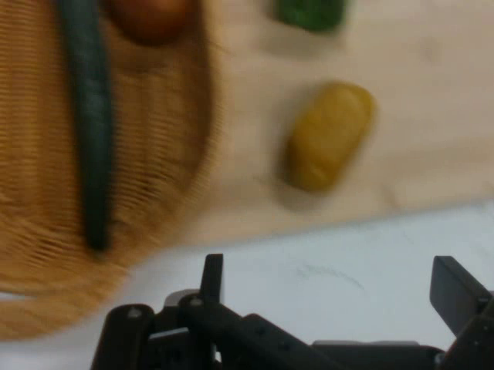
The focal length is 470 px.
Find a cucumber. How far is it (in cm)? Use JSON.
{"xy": [78, 15], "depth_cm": 37.1}
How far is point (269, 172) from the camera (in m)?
0.391
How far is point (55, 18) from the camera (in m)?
0.380
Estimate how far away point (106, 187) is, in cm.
37.1
